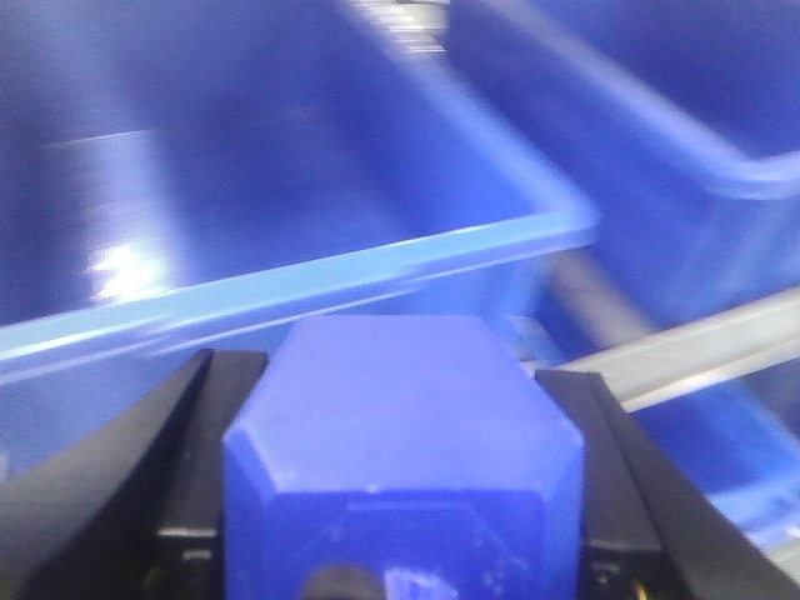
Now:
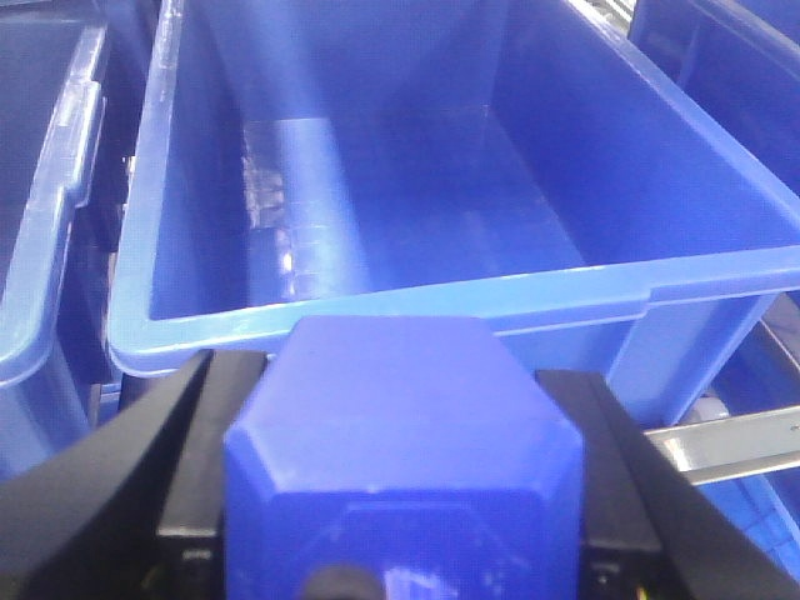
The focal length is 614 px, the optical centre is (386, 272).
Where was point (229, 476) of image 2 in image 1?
on the gripper
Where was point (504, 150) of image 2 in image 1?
[325, 150]
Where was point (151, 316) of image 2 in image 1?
out of view
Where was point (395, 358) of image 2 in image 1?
moved
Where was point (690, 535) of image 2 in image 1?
on the gripper
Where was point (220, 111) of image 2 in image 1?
[20, 131]
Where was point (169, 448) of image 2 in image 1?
on the gripper
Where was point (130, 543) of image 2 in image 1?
on the gripper
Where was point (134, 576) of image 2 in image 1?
on the gripper
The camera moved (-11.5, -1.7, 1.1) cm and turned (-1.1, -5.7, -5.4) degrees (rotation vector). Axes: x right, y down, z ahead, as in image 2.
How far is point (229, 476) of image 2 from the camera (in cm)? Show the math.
Same point in image 1: it moves with the camera, so can't triangulate
Depth by eye ≈ 7.0 cm
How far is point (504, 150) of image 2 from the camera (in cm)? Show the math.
Same point in image 1: (325, 150)
Lens distortion: small
With the camera's turn undone = (325, 150) rotated by (1.1, 5.7, 5.4) degrees = (398, 136)
Disparity in x = 398 - 504 = -106 px
Pixels from centre = 398 - 386 = 12 px
Depth = (focal length × move right - pixels from centre × move ahead) / disparity = (614 × (-11.5) - 12 × 1.1) / (-106) = (-7061 - 13.2) / (-106) = -7074.2 / (-106) = 66.7 cm
